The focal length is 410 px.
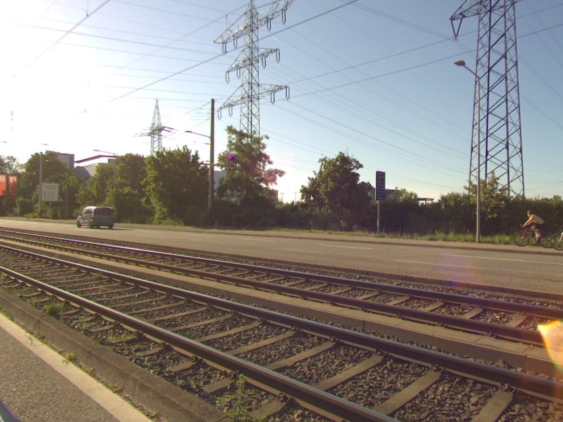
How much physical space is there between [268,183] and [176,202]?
10062mm

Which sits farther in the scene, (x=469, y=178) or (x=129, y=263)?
(x=469, y=178)

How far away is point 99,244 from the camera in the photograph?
18.0 metres

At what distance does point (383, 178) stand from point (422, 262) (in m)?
14.0

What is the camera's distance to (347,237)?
2443 centimetres

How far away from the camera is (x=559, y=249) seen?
1622 centimetres

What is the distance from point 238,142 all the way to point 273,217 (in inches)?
337

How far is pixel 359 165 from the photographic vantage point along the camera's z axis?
2856cm

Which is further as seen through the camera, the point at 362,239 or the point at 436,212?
the point at 436,212

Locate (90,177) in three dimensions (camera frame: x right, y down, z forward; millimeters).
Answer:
(-31676, -5488, 70157)

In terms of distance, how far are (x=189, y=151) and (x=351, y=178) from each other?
2045cm

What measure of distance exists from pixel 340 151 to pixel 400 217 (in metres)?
6.87

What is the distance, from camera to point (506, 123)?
42.6m

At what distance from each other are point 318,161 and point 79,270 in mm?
20658

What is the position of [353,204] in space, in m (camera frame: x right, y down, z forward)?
(5.07, -0.44, 27.96)

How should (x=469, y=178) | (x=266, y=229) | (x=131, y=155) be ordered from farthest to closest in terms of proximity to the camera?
(x=131, y=155)
(x=266, y=229)
(x=469, y=178)

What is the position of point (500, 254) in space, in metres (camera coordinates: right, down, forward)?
(8.31, 1.61, 14.90)

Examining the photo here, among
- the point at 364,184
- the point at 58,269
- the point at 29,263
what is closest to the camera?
the point at 58,269

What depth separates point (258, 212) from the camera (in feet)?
110

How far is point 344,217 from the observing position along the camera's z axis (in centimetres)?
2788

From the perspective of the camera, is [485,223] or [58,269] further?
[485,223]

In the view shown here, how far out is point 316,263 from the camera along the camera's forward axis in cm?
1181

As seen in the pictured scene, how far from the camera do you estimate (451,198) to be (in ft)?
77.8
